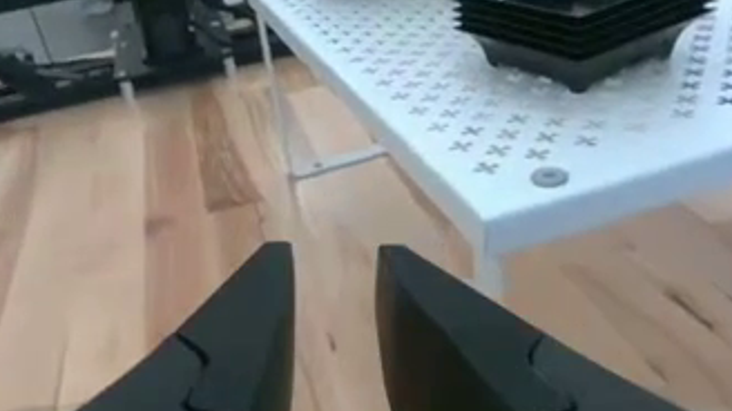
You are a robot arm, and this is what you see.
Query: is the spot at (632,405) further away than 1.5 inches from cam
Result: yes
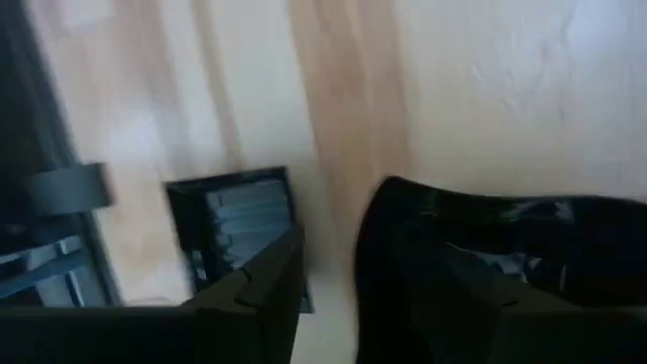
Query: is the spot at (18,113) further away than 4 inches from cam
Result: yes
